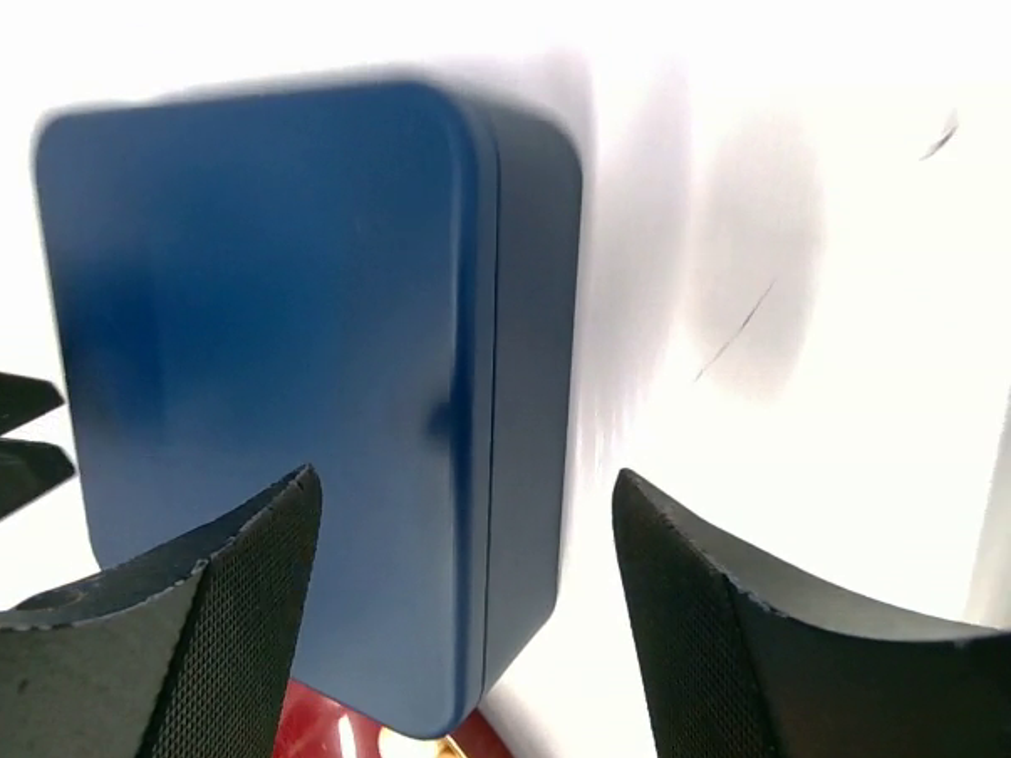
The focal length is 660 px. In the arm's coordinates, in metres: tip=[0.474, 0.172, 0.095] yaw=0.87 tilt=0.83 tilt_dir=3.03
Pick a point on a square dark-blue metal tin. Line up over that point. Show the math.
Square dark-blue metal tin: at (319, 275)
Spot straight below the gripper: (587, 417)
Gap right in the image ~ -0.049 m
Gap up in the image ~ 0.045 m
Image right, in the arm's axes = (cos(yaw), sin(yaw)) = (cos(0.87), sin(0.87)) = (0.645, 0.764)
Image up, in the arm's axes = (-sin(yaw), cos(yaw)) = (-0.764, 0.645)
Move = gap right * image right + gap up * image up = -0.049 * (0.645, 0.764) + 0.045 * (-0.764, 0.645) = (-0.066, -0.008) m
New position = tip + move = (0.474, 0.172) + (-0.066, -0.008) = (0.408, 0.164) m
Length of the move = sqrt((-0.066)**2 + (-0.008)**2) = 0.066 m
Lined up to begin with (within 0.02 m)? 0.066 >= 0.02, so no
